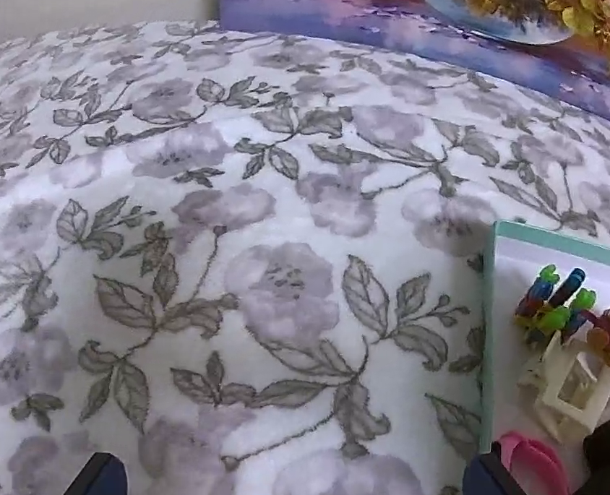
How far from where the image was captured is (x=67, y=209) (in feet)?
1.003

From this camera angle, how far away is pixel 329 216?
0.970ft

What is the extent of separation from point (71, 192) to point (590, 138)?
1.579 feet

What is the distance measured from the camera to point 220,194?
31.0cm

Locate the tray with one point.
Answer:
(493,360)

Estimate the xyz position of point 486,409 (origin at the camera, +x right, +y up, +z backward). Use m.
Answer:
(0.090, -0.075, -0.193)

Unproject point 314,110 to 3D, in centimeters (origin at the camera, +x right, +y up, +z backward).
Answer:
(0.8, 11.2, -34.8)

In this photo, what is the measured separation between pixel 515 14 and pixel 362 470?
0.452 m

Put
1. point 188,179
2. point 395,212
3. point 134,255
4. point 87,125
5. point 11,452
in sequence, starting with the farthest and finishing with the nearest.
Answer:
point 87,125, point 188,179, point 395,212, point 134,255, point 11,452

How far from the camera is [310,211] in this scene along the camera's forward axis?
0.298m

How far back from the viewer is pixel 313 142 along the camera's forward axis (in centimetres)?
34.2

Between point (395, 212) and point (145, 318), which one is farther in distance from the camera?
point (395, 212)

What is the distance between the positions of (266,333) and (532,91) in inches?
15.76

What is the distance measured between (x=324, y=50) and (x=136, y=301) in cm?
34.0

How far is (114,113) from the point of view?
1.267 feet

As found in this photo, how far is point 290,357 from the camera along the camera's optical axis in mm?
231

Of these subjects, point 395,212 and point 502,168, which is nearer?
point 395,212

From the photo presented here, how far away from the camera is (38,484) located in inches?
7.06
